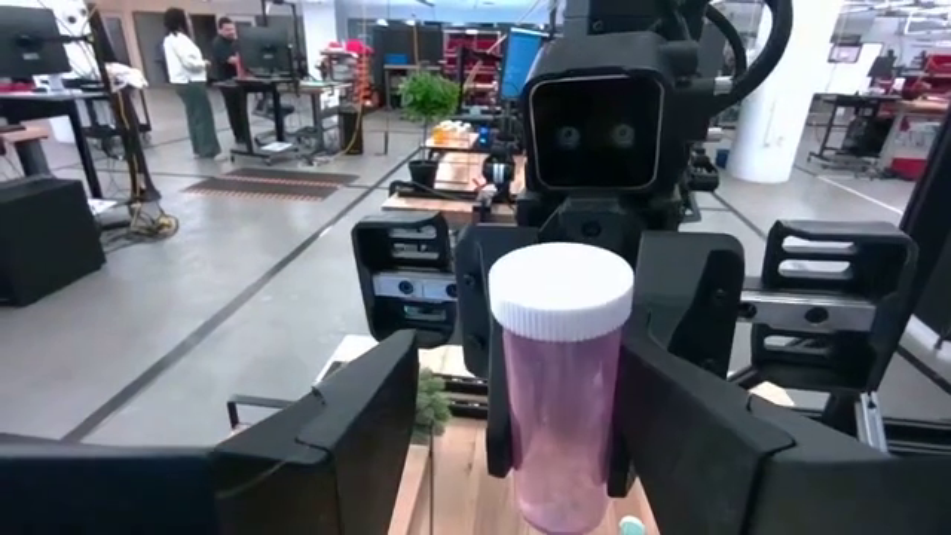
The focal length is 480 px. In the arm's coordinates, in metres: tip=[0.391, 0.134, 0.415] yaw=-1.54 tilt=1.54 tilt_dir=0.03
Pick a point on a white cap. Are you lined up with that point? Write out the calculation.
White cap: pixel (556, 311)
Where the gripper would land, going straight down: (520, 397)
Error right in the image ≈ 0.005 m
Error up in the image ≈ -0.013 m, after correcting for the viewing angle (in raw pixels, the point is above the landing spot)
Image right, in the arm's axes = (cos(yaw), sin(yaw)) = (cos(-1.54), sin(-1.54)) = (0.031, -1.000)
Image up, in the arm's axes = (-sin(yaw), cos(yaw)) = (1.000, 0.031)
Move = error right × image right + error up × image up = 0.005 × (0.031, -1.000) + (-0.013) × (1.000, 0.031) = (-0.013, -0.005) m
New position = tip + move = (0.391, 0.134) + (-0.013, -0.005) = (0.378, 0.129) m
Distance to move = √((-0.013)² + (-0.005)²) = 0.014 m
Lined up (within 0.02 m)? 0.014 < 0.02, so yes
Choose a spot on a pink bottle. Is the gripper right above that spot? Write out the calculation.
Pink bottle: pixel (553, 369)
Where the gripper would land, going straight down: (520, 397)
Error right in the image ≈ 0.006 m
Error up in the image ≈ -0.012 m, after correcting for the viewing angle (in raw pixels, the point is above the landing spot)
Image right, in the arm's axes = (cos(yaw), sin(yaw)) = (cos(-1.54), sin(-1.54)) = (0.031, -1.000)
Image up, in the arm's axes = (-sin(yaw), cos(yaw)) = (1.000, 0.031)
Move = error right × image right + error up × image up = 0.006 × (0.031, -1.000) + (-0.012) × (1.000, 0.031) = (-0.012, -0.006) m
New position = tip + move = (0.391, 0.134) + (-0.012, -0.006) = (0.379, 0.128) m
Distance to move = √((-0.012)² + (-0.006)²) = 0.013 m
Lined up (within 0.02 m)? 0.013 < 0.02, so yes
